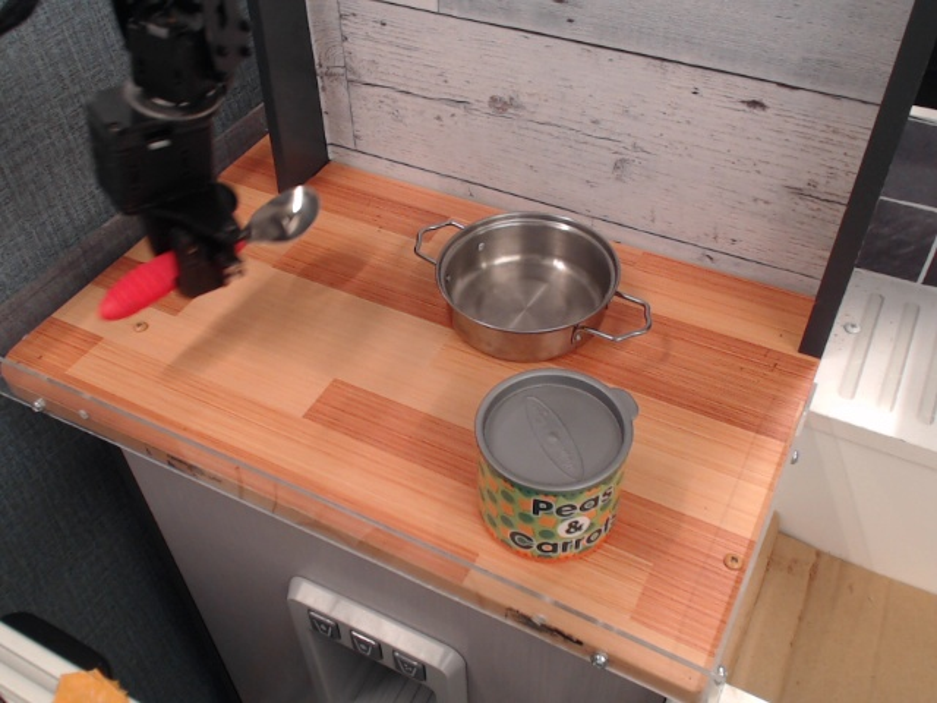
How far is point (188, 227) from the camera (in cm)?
42.3
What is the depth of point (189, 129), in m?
0.396
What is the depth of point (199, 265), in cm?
44.8
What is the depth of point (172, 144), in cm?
39.6
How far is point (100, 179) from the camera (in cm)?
41.2
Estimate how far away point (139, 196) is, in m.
0.403
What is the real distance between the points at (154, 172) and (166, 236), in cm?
7.2
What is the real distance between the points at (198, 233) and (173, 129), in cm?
5.1
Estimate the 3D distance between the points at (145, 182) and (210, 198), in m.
0.030
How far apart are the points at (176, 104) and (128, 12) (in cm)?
4.1
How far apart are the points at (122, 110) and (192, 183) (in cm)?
4.8
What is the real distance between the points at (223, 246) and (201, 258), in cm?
2.5
